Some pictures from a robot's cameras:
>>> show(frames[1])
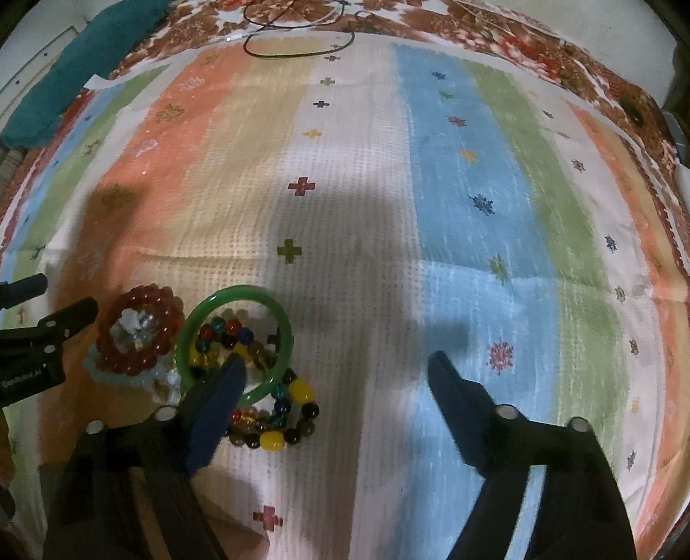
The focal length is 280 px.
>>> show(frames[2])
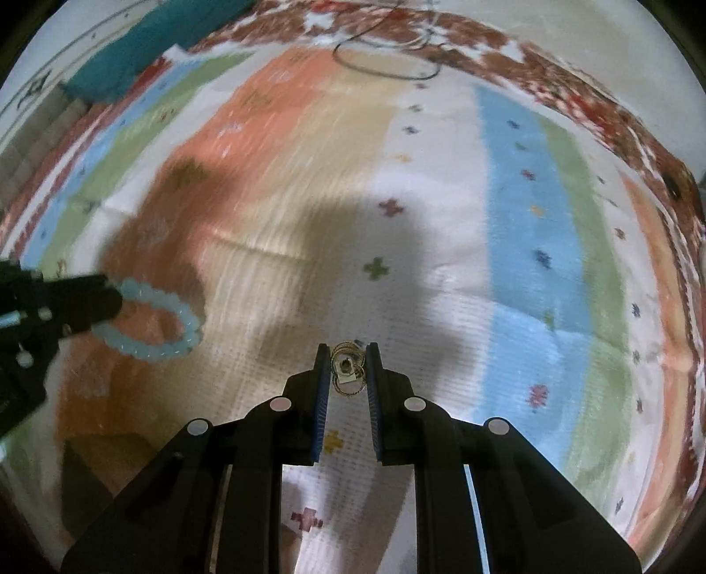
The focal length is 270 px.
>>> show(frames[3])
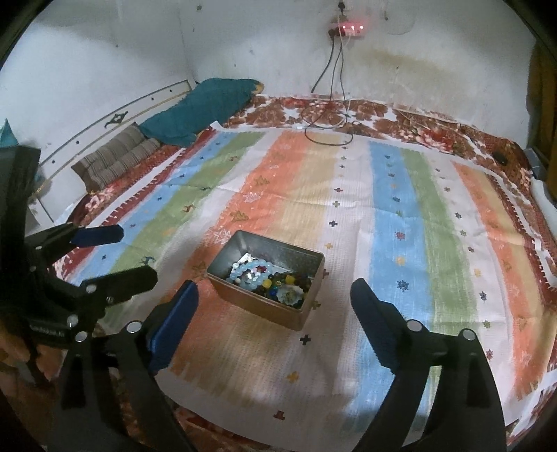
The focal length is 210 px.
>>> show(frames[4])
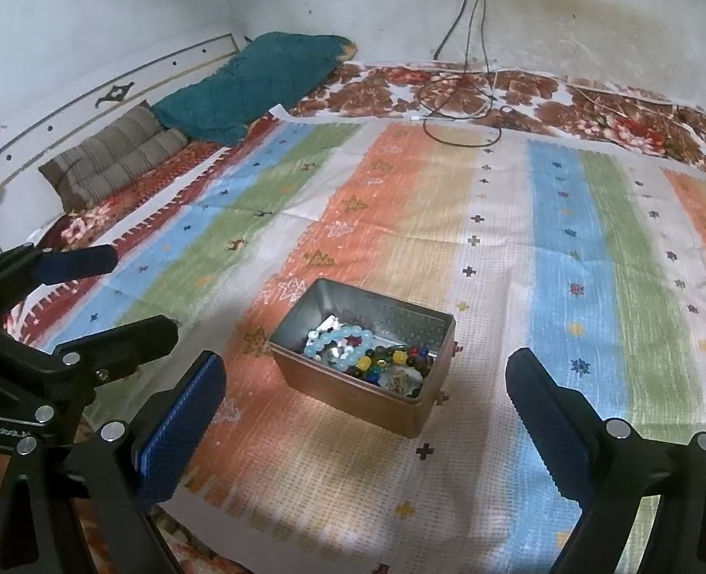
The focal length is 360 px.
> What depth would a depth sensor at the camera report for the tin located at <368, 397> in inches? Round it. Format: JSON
{"estimate_in": 11}
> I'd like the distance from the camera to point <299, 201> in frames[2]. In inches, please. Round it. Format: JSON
{"estimate_in": 8}
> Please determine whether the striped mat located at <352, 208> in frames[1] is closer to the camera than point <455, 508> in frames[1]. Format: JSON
{"estimate": false}
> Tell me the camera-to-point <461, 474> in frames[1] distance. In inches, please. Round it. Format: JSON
{"estimate_in": 5}
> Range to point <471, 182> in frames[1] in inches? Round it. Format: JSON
{"estimate_in": 8}
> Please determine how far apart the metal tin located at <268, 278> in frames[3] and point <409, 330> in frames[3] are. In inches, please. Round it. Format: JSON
{"estimate_in": 10}
